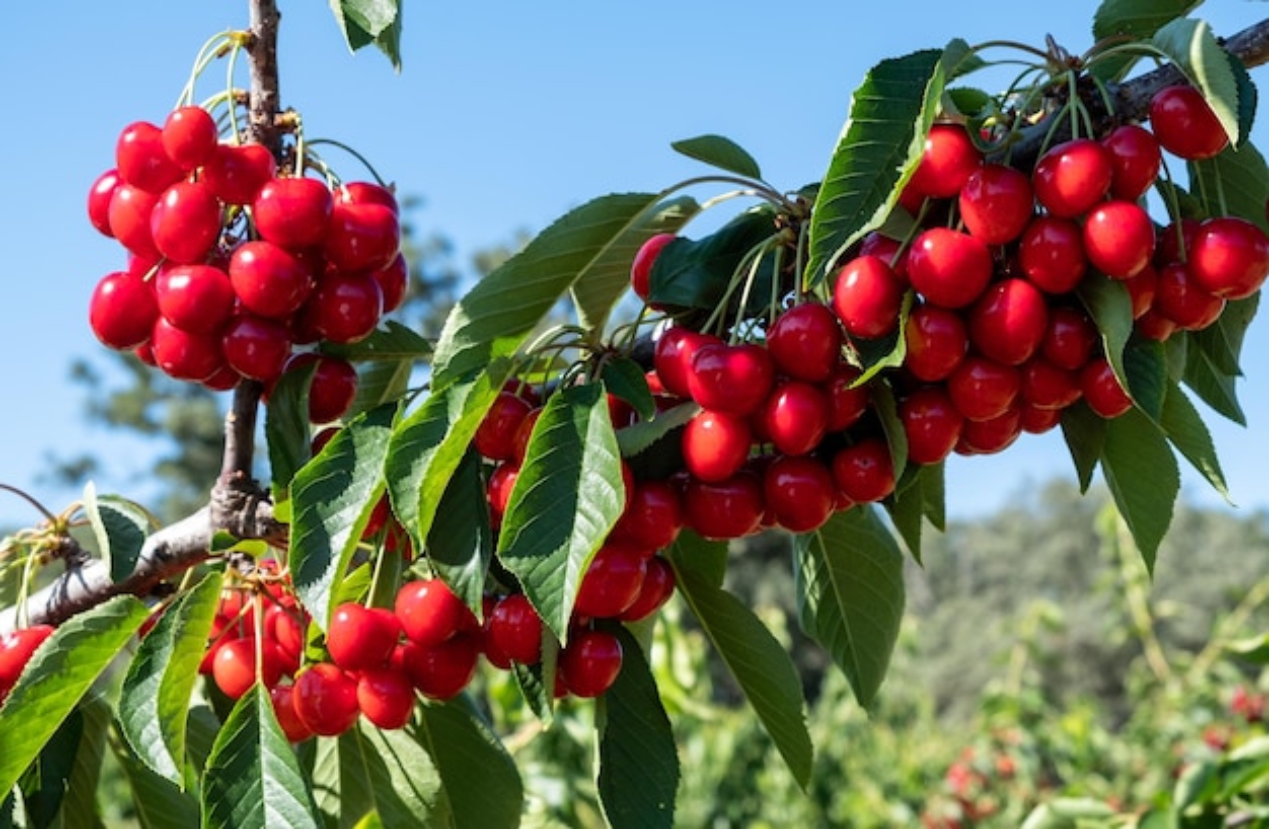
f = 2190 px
How far does the green leaf near (562, 501) sit from the cherry near (949, 266)? Answer in inches. Just the number. -> 4.6
How far does the cluster of cherries near (238, 260) sit from the spot at pixel (864, 136)? Answer in inches. Just the number. -> 7.3
How far does the spot at pixel (609, 582) sit from the spot at pixel (1034, 311)? Answer in inches. Just the number. -> 5.2
From the camera, how far is the spot at pixel (609, 582)? Answer in inches. Just the number. -> 23.1
